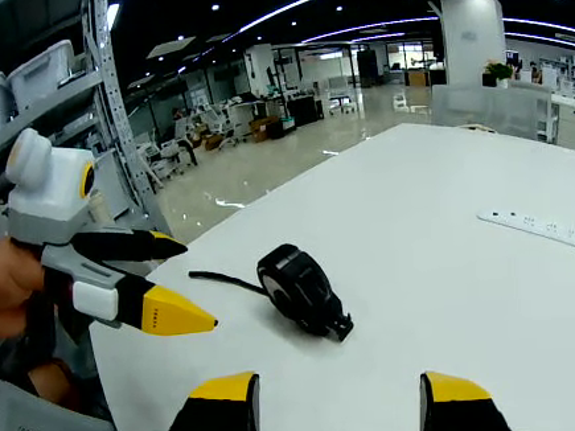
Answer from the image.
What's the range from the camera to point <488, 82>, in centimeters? 336.6 centimeters.
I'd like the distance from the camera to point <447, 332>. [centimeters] Maybe 22.8 centimeters.
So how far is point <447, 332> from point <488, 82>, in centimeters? 497.5 centimeters
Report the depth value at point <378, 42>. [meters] Depth: 5.125 meters.
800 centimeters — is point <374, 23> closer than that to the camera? yes
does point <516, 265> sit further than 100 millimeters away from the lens yes
